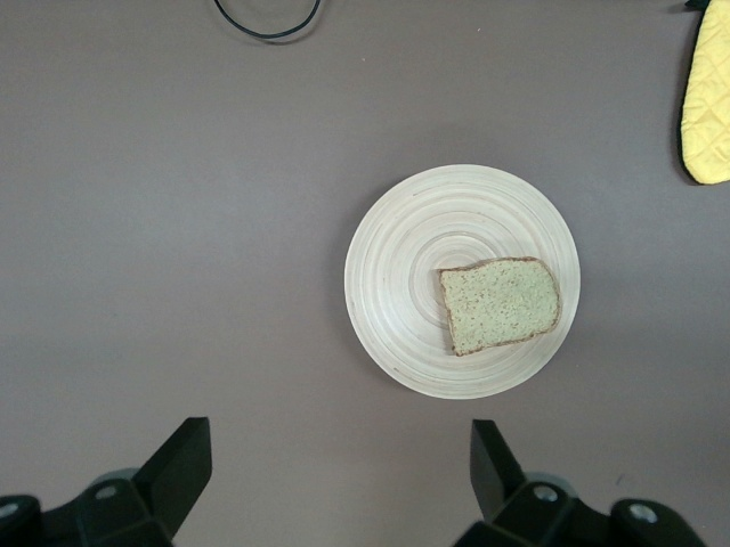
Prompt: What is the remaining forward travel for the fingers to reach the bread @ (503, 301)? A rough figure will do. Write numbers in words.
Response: Four hundred seven millimetres.

